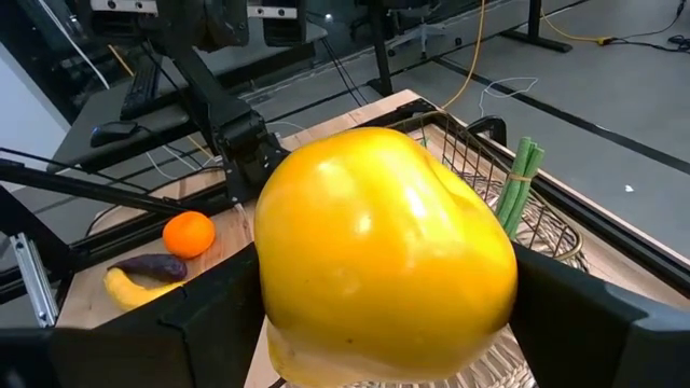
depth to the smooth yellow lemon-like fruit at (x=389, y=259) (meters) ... 0.07
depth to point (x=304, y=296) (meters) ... 0.08
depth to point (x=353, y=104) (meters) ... 2.82
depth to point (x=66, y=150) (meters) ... 0.89
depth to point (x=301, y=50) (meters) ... 0.94
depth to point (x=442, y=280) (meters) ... 0.07
